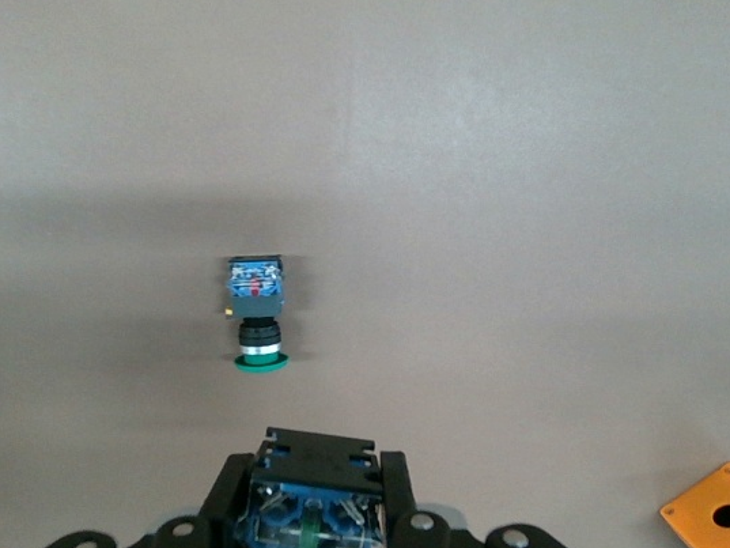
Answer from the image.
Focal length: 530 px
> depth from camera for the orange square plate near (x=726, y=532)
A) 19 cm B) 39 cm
B) 39 cm
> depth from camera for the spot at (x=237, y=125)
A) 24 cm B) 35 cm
B) 35 cm
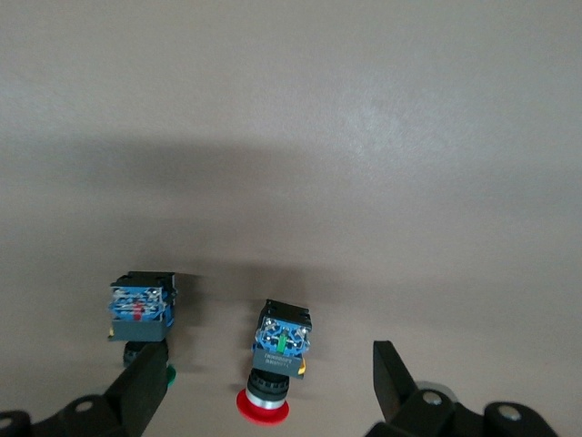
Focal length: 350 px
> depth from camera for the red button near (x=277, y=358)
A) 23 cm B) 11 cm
A) 23 cm
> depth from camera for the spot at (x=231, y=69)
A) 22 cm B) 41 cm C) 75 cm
A) 22 cm
